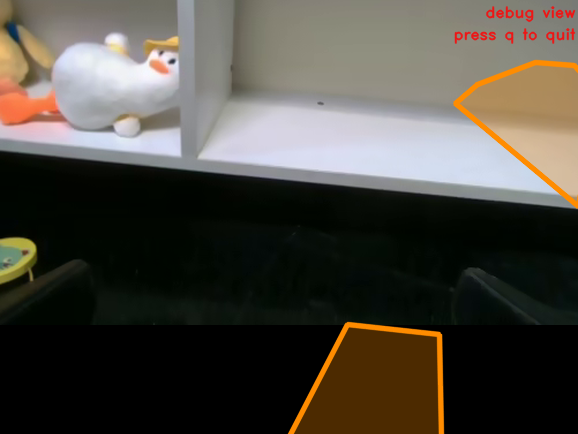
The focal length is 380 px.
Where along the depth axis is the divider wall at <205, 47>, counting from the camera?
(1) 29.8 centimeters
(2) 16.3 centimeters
1
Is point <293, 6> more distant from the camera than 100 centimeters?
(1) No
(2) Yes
1
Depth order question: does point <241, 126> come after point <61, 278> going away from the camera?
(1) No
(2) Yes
2
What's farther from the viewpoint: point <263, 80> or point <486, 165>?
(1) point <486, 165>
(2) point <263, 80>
2
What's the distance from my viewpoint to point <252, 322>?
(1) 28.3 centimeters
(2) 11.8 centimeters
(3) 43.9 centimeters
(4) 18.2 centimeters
1
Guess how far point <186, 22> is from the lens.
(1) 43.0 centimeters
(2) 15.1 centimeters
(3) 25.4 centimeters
3
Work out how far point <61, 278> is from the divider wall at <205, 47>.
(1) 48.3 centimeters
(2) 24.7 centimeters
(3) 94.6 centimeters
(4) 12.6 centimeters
2
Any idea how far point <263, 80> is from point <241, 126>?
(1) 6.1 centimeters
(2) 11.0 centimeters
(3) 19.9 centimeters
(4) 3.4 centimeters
2
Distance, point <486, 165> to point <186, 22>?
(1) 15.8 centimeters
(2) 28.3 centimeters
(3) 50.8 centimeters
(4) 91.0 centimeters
2
